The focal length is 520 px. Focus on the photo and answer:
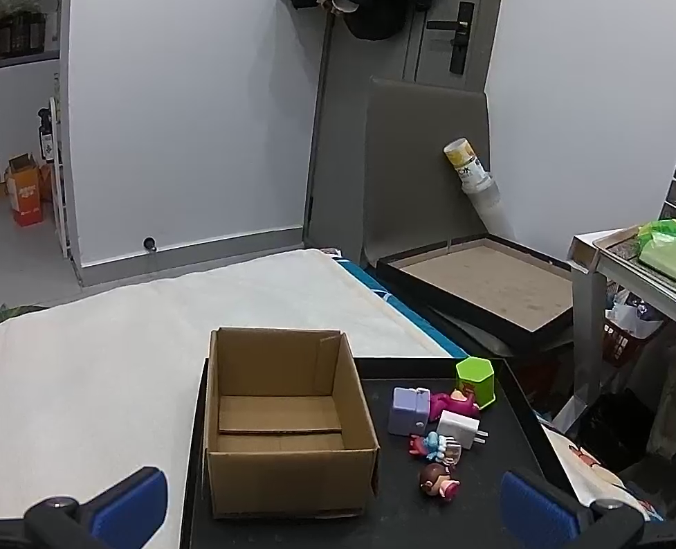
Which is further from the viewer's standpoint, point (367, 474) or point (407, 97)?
point (407, 97)

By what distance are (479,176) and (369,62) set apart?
71.5cm

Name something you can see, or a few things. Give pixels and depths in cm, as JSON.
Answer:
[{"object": "black tray", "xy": [522, 403], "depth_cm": 63.8}, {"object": "cardboard box", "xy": [288, 421], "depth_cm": 58.0}]

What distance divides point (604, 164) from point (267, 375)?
2.924 ft

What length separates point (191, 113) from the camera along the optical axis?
1694mm

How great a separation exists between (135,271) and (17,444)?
1.381 meters

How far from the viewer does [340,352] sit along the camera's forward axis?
600 millimetres

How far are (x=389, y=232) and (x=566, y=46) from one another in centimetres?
63.2

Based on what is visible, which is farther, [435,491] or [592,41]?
[592,41]

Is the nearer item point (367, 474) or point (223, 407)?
point (367, 474)

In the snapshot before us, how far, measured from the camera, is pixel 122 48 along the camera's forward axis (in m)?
1.453

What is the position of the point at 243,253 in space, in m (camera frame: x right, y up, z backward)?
(-0.381, 0.089, -2.073)

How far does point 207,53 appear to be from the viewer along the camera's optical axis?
1622 mm

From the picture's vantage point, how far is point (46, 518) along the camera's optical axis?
7.5cm

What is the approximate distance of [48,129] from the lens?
1.699 m

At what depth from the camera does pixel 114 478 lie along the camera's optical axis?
0.481 metres

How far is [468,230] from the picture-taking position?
1271mm

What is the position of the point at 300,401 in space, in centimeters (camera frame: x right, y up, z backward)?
(-4.6, -15.4, -61.3)
